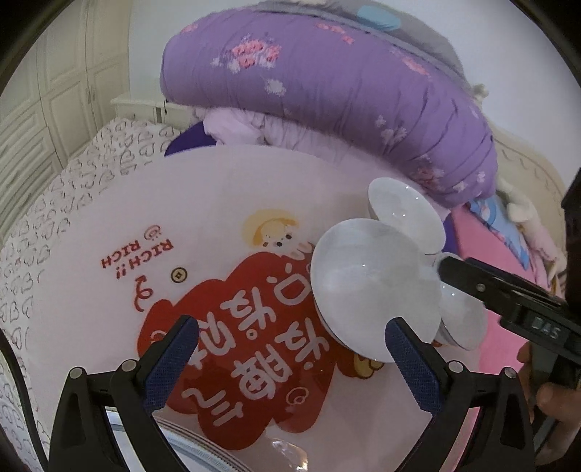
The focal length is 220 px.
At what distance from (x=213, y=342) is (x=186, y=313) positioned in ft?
0.125

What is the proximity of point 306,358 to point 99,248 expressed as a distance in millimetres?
266

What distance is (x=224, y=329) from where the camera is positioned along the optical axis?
0.206 meters

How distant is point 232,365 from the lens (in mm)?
190

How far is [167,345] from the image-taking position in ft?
0.258

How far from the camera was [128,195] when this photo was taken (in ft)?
0.847

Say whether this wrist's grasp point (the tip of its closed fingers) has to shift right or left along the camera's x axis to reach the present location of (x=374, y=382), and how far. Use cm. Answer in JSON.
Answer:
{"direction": "right", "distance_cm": 9.1}

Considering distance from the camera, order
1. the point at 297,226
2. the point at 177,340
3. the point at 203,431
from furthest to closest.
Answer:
the point at 297,226 > the point at 203,431 > the point at 177,340

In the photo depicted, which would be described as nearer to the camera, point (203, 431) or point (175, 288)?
point (203, 431)

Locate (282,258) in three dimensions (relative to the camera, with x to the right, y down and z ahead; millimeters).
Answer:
(-8, 7, 260)

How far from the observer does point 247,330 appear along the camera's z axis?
0.691ft

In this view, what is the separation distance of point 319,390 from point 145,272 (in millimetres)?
212

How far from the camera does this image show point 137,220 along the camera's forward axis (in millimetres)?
244

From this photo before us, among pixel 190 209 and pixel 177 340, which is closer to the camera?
pixel 177 340

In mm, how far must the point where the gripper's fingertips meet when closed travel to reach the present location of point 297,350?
102

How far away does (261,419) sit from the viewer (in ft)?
0.556

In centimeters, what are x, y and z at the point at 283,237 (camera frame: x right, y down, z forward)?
(-0.7, -1.7, 28.5)

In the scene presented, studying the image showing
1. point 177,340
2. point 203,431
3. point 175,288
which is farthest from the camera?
point 175,288

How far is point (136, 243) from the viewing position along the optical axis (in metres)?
0.227

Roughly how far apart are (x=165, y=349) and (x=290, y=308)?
0.166 meters

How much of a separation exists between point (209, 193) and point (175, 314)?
0.169m

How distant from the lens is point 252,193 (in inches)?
12.39

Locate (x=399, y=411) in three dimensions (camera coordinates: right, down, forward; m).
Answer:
(0.124, 0.179, 0.195)

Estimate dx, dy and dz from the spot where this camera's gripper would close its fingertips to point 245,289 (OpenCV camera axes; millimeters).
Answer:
(-44, 3, 101)

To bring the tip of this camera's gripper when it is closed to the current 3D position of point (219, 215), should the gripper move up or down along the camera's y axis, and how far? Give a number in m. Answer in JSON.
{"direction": "up", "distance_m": 0.080}

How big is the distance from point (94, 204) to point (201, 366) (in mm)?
262

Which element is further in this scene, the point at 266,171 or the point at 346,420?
the point at 266,171
